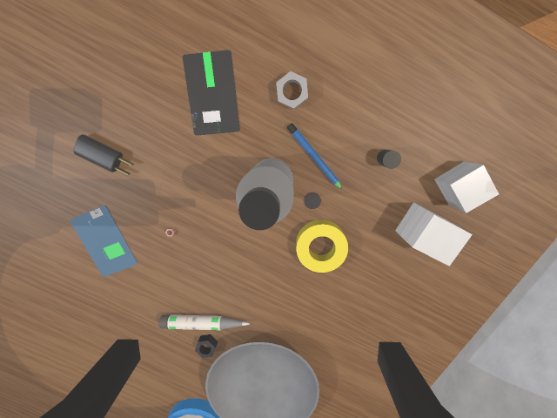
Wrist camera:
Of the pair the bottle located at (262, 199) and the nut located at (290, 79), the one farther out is the nut.
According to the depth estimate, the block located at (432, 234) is 31.1 centimetres from the camera.
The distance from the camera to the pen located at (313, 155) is 34.1 centimetres.
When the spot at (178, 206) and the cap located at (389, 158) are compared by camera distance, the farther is the spot at (178, 206).
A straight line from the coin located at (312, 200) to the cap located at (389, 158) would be 9.7 centimetres long.
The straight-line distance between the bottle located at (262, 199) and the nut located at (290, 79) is 16.3 centimetres.
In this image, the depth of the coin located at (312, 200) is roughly 36.1 centimetres.
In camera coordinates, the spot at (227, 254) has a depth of 38.6 centimetres.
